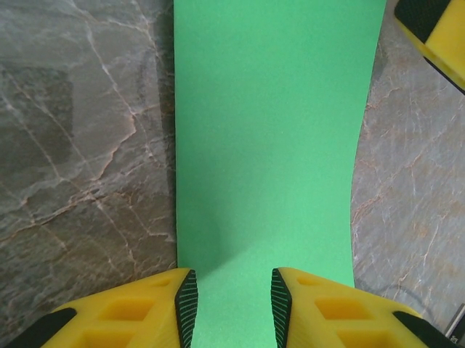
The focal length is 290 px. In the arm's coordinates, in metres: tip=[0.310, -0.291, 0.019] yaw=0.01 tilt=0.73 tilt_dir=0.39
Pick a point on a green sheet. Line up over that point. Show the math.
Green sheet: pixel (273, 74)
Spot straight below the gripper: (221, 272)
Offset right in the image ≈ 0.025 m
Offset up in the image ≈ 0.067 m
Image right, in the arm's axes = (cos(yaw), sin(yaw)) = (cos(0.01), sin(0.01)) = (1.000, 0.010)
Image up, in the arm's axes = (-sin(yaw), cos(yaw)) = (-0.010, 1.000)
Move = offset right × image right + offset up × image up = 0.025 × (1.000, 0.010) + 0.067 × (-0.010, 1.000) = (0.024, 0.067) m
New position = tip + move = (0.310, -0.291) + (0.024, 0.067) = (0.334, -0.224) m
Distance to move = √(0.024² + 0.067²) = 0.071 m
Lined up before the move (within 0.02 m)? 0.071 ≥ 0.02, so no
